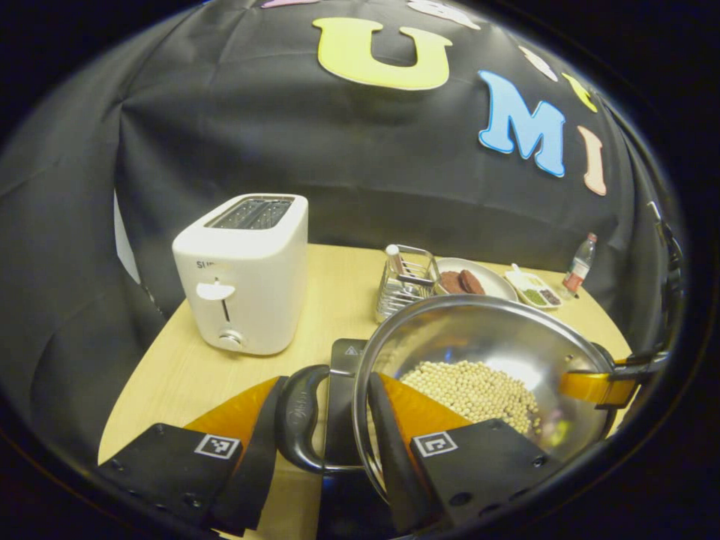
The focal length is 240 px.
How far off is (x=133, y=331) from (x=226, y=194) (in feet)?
1.60

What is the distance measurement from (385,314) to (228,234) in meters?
0.27

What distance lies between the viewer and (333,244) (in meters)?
0.61

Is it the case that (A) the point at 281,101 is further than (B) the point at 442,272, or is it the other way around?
(B) the point at 442,272

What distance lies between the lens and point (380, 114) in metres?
0.42

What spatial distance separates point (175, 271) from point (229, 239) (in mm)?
562

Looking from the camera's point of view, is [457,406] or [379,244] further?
[379,244]

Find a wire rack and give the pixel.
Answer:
(405, 281)

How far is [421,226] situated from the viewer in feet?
1.97

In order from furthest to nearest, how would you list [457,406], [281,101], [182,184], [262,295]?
[182,184] > [281,101] > [262,295] > [457,406]

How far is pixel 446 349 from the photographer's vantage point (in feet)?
0.73

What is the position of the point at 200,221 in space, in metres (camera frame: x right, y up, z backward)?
(-0.189, 0.069, -0.237)

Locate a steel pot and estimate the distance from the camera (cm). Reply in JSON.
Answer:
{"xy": [488, 337], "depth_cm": 22.8}

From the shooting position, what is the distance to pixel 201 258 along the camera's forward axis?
192 millimetres

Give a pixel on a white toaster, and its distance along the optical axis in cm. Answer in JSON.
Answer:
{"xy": [244, 274], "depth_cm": 20.6}

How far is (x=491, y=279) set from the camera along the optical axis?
1.821ft

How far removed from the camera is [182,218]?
48.8 cm

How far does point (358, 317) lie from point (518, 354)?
0.26 metres

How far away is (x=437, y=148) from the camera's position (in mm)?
478

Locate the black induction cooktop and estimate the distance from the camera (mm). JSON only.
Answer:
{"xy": [343, 356], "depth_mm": 253}

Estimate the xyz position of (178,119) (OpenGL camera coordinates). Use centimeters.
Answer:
(-40.3, 41.8, -32.9)
